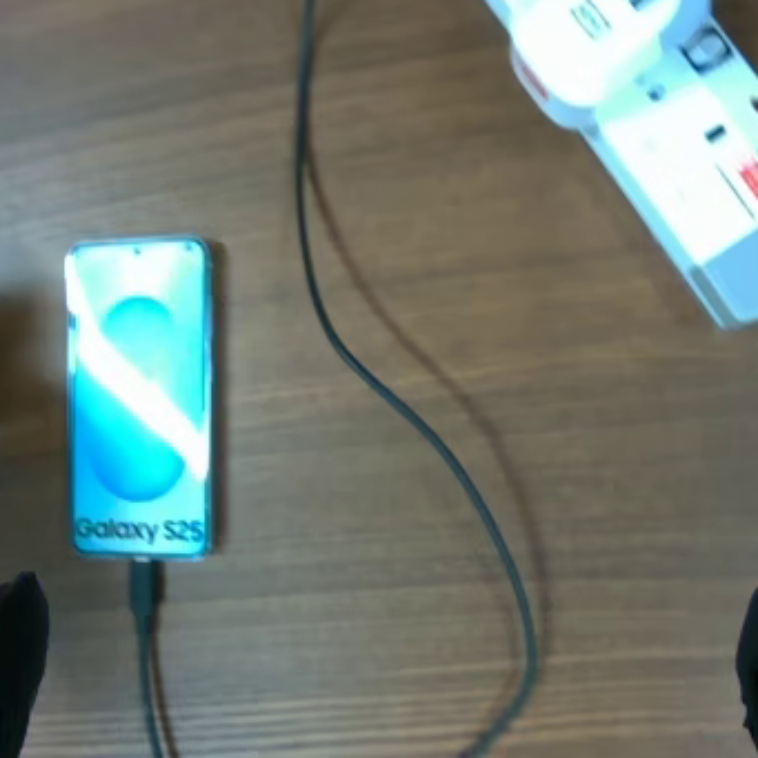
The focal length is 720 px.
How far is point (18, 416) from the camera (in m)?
0.346
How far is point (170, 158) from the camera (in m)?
0.344
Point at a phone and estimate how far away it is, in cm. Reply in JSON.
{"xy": [141, 278], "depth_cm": 33.4}
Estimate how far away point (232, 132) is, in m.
0.340
